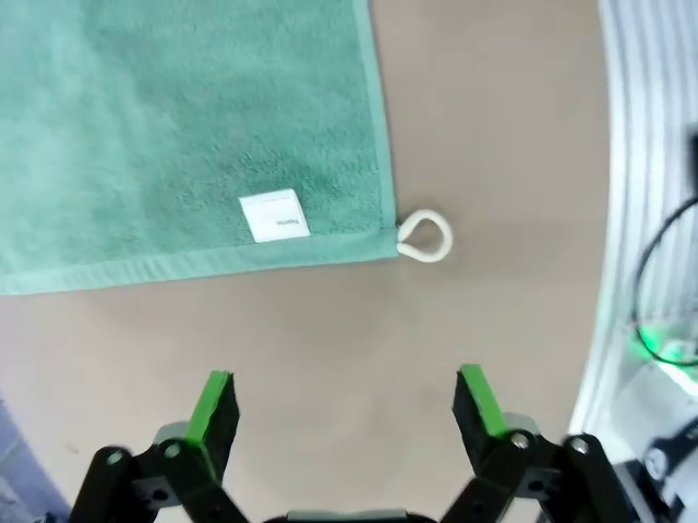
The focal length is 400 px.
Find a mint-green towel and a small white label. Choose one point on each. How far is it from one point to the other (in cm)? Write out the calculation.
Mint-green towel: pixel (151, 113), depth ~ 20.3 cm
Small white label: pixel (275, 217), depth ~ 22.1 cm
Gap in the image plane ~ 9.9 cm
Depth gap = 22.1 - 20.3 = 1.8 cm
Total distance = sqrt(gap in the image plane**2 + depth gap**2) = sqrt(9.9**2 + 1.8**2) = 10.1 cm
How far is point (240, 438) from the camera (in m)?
0.29
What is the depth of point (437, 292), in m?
0.23
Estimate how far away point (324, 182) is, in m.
0.21
